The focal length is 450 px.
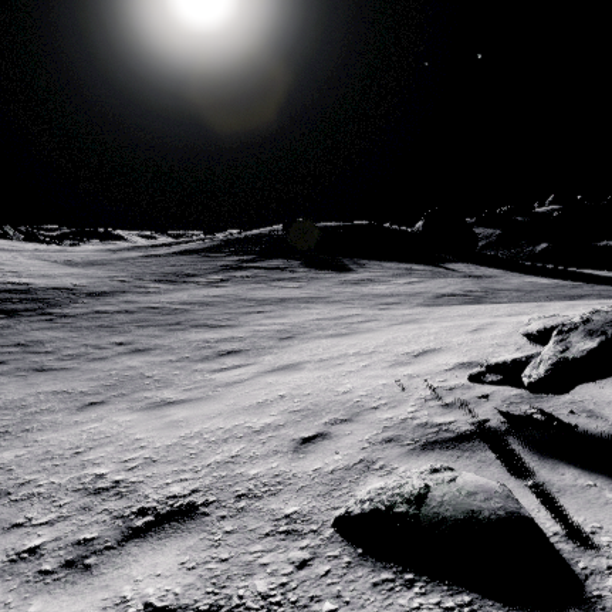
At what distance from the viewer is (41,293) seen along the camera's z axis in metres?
17.0

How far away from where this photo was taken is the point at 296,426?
4.44m

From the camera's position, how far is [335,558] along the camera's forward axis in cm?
246

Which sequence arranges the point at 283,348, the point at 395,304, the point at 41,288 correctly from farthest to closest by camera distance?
the point at 41,288, the point at 395,304, the point at 283,348

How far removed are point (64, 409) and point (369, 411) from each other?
4.63m

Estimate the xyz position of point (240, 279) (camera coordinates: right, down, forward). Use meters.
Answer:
(-2.89, -1.20, 20.61)

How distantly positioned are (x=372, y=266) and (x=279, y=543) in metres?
21.5

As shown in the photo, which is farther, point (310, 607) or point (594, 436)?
point (594, 436)

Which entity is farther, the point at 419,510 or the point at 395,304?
the point at 395,304

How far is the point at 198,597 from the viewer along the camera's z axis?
94.2 inches

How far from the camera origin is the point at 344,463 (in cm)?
350

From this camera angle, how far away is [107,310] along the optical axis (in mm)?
14531

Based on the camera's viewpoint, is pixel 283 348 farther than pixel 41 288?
No

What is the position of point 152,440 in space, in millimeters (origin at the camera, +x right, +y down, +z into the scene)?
(-1580, 1404, 4850)

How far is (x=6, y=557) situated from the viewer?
3.14 metres

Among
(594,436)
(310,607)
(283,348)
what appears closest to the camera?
(310,607)

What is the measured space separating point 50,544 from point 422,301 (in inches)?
460

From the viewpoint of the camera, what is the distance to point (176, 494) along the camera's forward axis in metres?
3.56

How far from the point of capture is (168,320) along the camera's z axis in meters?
13.0

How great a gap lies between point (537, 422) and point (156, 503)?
9.82 ft

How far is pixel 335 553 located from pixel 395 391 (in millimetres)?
2545

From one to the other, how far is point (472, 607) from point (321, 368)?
15.2ft

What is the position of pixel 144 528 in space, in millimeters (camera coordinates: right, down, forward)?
(-1086, 1510, 3170)
